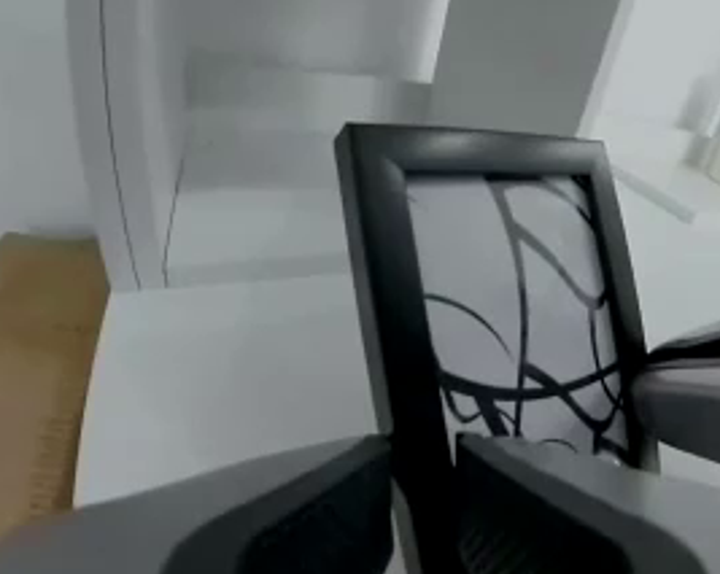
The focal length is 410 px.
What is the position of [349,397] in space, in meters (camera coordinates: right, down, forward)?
(-0.005, 0.050, 0.181)

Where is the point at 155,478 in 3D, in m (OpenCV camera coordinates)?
(-0.078, 0.073, 0.143)

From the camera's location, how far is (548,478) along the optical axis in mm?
79

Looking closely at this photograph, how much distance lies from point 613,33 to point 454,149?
18.1 cm

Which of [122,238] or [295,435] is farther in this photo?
[122,238]

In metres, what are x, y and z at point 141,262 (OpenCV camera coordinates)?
(-0.115, -0.011, 0.204)

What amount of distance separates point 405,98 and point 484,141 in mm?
330

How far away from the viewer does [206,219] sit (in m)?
0.252

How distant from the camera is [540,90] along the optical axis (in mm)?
258

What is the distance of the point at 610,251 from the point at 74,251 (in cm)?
43.8

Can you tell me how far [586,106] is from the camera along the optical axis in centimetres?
22.2

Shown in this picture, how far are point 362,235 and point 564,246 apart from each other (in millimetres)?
73

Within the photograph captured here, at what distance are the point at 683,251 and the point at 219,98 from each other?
1.655 feet

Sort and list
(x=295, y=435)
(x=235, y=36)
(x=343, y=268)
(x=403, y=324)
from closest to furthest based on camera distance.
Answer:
(x=403, y=324) < (x=295, y=435) < (x=343, y=268) < (x=235, y=36)

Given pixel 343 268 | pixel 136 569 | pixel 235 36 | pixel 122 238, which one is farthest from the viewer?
pixel 235 36

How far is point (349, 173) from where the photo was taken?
119mm

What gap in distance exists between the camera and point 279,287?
23.1 cm

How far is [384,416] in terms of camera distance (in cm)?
11.7

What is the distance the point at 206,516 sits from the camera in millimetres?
71

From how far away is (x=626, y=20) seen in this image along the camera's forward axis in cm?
18.7

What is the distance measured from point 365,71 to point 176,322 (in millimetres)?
343

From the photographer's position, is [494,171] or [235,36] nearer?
[494,171]
